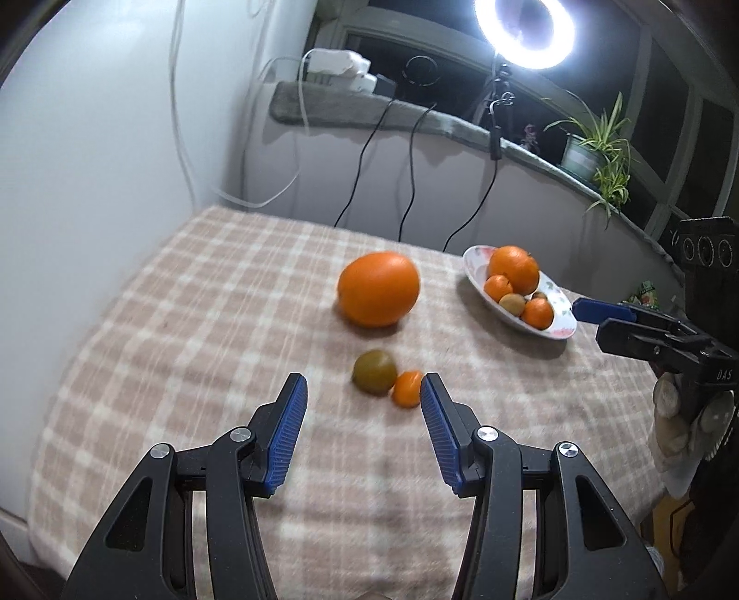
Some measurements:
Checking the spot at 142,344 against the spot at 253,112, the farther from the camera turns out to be the spot at 253,112.
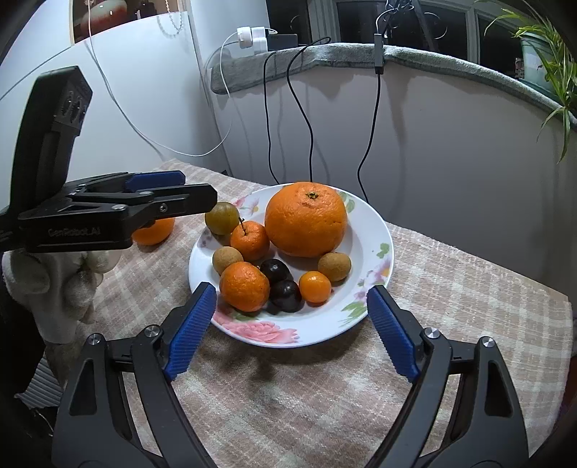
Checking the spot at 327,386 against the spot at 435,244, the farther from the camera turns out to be the spot at 435,244.
